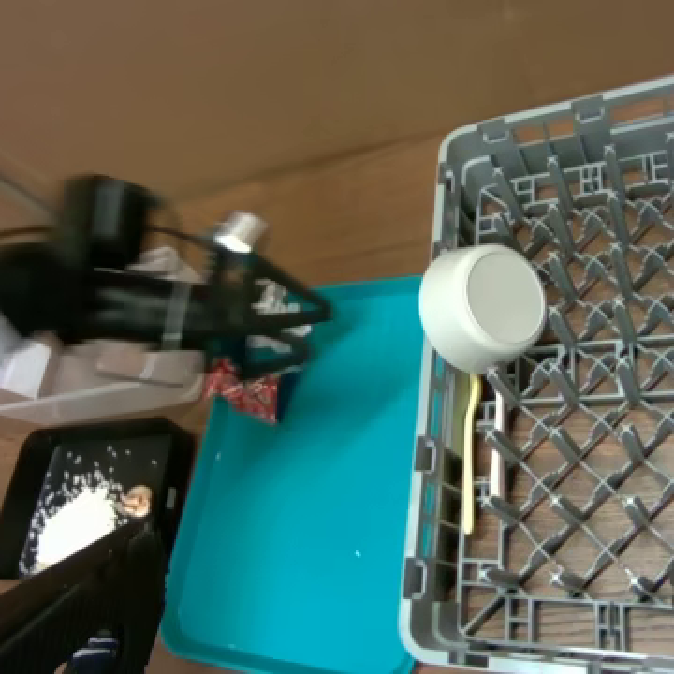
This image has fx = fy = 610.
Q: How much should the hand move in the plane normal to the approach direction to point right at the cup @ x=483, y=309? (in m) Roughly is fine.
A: To center the cup @ x=483, y=309 on the tool axis, the gripper moves 0.05 m right and 0.12 m down.
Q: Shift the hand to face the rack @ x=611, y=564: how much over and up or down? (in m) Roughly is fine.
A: The end effector points straight at the rack @ x=611, y=564 after shifting 0.15 m right and 0.30 m down.
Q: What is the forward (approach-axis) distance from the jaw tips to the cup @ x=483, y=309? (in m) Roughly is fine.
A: Moving straight along its axis, the tool tip reaches the level of the cup @ x=483, y=309 after 0.40 m.
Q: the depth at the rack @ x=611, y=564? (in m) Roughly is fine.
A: Along the camera's viewing axis, the rack @ x=611, y=564 is 0.48 m out.
